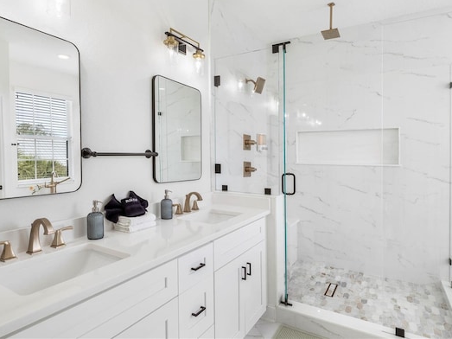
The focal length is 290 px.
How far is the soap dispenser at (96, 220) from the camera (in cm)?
142.2
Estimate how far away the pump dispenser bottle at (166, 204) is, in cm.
188.2
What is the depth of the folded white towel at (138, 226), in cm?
158.3
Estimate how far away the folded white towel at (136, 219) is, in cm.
157.6
